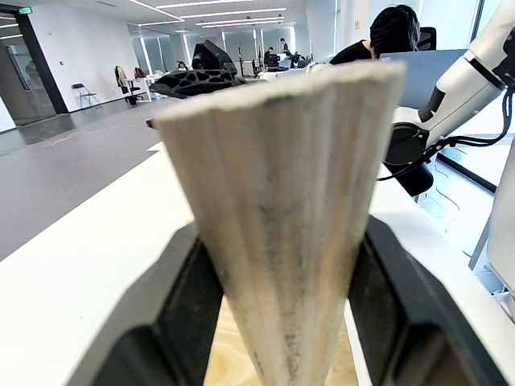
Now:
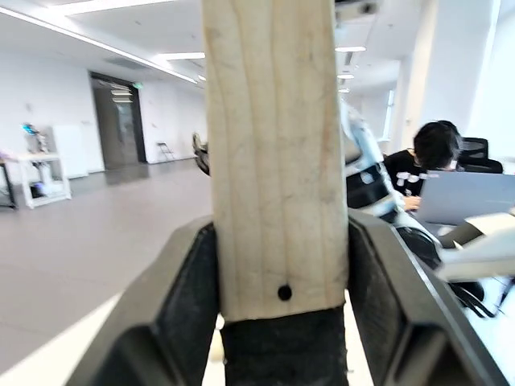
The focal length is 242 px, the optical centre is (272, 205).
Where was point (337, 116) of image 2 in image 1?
moved
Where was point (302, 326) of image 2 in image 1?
moved
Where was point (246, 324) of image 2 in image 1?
moved
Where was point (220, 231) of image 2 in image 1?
moved
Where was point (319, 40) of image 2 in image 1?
out of view
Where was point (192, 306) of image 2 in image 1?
on the gripper
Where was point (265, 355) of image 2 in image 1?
moved
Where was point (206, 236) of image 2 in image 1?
on the gripper
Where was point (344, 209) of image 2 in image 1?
moved
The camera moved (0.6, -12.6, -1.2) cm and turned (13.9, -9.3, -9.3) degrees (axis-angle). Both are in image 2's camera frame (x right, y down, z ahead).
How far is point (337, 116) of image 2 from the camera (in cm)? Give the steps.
Match in image 1: it moved, so can't triangulate
Depth by eye ≈ 7.3 cm
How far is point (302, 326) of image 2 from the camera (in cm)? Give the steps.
Match in image 1: it moved, so can't triangulate
Depth by eye ≈ 7.9 cm
